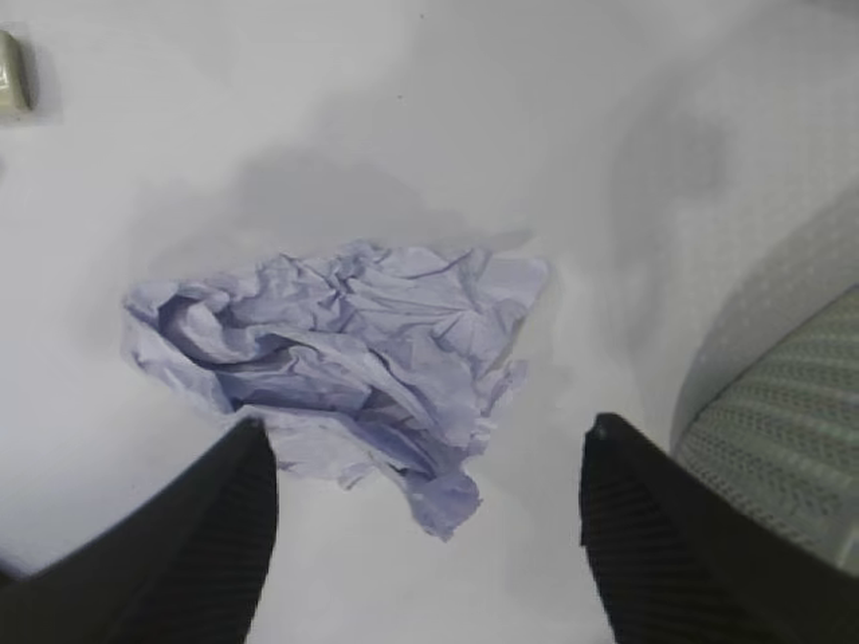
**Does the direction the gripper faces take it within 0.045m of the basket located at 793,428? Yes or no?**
no

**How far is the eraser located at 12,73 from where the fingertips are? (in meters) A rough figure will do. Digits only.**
0.16

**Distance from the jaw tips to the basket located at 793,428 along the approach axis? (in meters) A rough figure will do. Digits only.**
0.05

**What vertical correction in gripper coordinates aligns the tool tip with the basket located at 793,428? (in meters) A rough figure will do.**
down by 0.04

